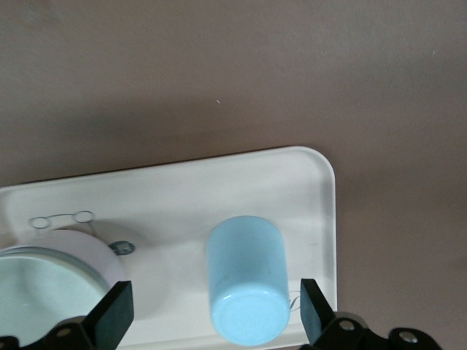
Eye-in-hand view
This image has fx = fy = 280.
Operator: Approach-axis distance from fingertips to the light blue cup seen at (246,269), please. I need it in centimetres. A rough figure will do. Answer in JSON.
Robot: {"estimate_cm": 4}
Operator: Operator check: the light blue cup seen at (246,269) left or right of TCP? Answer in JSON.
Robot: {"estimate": "right"}
